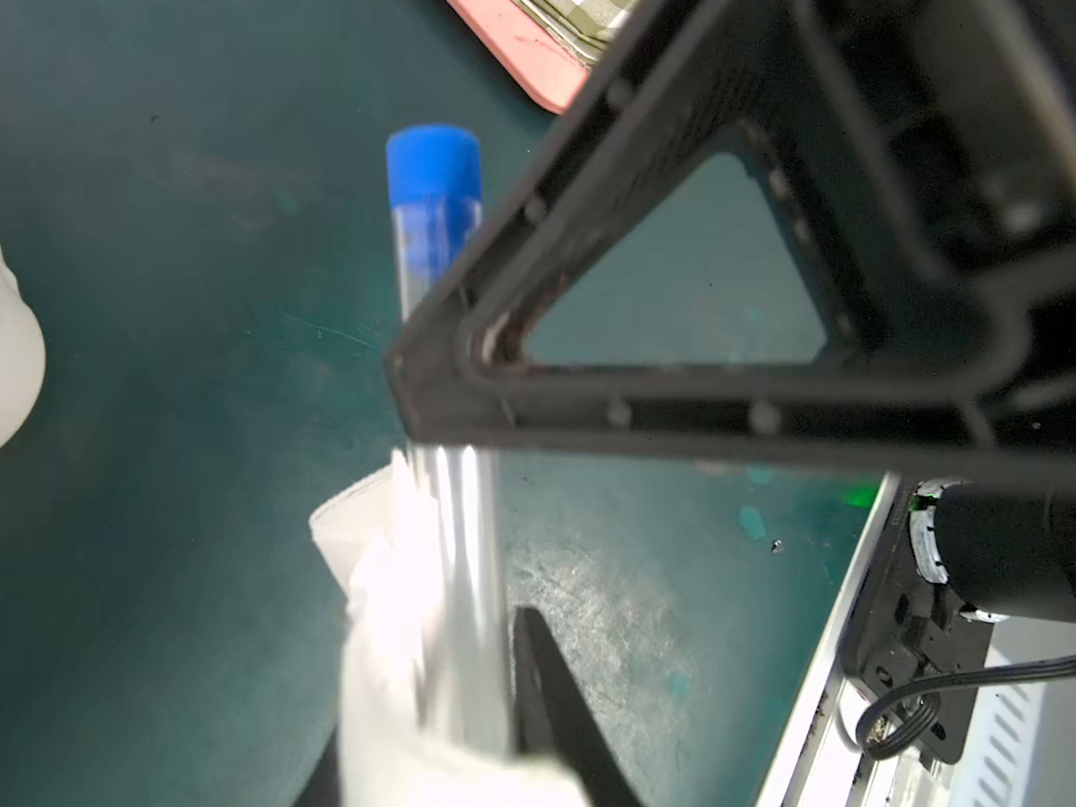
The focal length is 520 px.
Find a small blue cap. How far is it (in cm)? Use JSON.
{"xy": [432, 151], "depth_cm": 7.9}
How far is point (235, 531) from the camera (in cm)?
21.0
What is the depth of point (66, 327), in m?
0.21
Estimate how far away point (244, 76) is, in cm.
26.9
